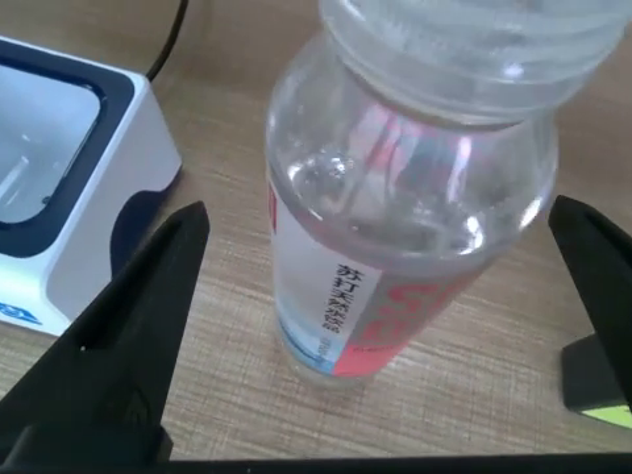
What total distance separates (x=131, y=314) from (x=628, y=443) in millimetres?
250

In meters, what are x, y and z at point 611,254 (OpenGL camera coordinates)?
(0.065, -0.004, -0.089)

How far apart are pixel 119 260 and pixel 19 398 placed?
0.515 ft

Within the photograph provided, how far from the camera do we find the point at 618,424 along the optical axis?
21.0 centimetres

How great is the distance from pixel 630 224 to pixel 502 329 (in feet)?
0.405

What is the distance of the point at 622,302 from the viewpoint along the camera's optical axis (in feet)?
0.273

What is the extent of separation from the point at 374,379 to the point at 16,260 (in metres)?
0.162

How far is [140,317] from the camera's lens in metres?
0.081

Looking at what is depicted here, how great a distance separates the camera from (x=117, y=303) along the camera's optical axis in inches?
3.34

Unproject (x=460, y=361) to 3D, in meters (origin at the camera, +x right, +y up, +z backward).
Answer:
(0.077, -0.066, -0.223)

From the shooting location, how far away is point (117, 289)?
0.281ft

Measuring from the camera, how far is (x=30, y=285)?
0.169 meters

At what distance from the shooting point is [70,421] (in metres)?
0.065

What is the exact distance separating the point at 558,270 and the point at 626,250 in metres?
0.178

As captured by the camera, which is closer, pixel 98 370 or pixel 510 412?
pixel 98 370

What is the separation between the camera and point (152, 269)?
9.3 centimetres

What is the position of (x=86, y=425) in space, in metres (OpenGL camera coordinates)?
(-0.034, -0.028, -0.064)

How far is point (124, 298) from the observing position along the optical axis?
3.40 inches

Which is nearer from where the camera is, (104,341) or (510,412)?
(104,341)

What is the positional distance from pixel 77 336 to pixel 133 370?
1.2 centimetres
